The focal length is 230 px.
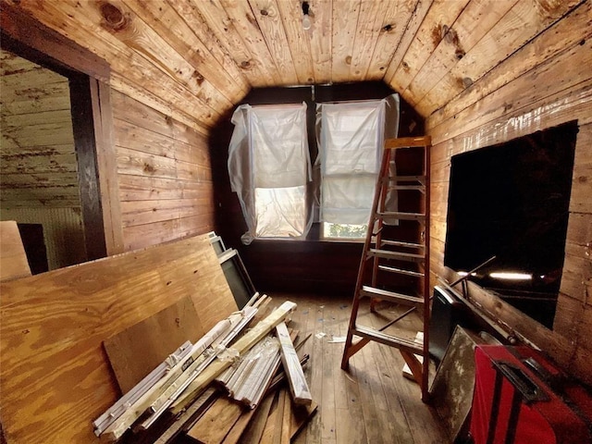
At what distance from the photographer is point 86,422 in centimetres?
102

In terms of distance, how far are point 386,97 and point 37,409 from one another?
3.37m

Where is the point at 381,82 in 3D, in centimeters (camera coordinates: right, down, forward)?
(97, -158, 263)

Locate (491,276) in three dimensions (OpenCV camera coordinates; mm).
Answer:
(1256, 347, 1487)

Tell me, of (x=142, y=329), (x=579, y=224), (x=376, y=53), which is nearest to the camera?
(x=579, y=224)

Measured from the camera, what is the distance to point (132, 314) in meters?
1.36

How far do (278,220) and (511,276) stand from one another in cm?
214

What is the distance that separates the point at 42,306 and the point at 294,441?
4.53 feet

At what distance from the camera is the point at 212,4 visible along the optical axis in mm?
1434

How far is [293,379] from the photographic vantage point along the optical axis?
1.43 meters

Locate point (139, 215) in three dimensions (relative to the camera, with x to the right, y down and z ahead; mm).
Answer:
(-1223, -47, 1807)

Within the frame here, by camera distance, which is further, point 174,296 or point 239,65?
point 239,65

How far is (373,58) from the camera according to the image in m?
2.13

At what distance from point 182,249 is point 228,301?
2.00 feet

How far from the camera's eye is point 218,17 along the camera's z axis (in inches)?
60.8

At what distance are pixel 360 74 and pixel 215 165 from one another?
200 centimetres

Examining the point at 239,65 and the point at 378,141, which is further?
the point at 378,141

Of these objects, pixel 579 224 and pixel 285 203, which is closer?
pixel 579 224

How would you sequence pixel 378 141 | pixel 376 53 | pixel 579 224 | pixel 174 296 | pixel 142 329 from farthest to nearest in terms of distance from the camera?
1. pixel 378 141
2. pixel 376 53
3. pixel 174 296
4. pixel 142 329
5. pixel 579 224

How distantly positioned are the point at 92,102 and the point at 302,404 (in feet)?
7.25

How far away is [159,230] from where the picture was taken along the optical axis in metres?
2.04

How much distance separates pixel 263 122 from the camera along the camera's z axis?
2754 mm

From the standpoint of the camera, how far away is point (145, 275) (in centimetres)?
153
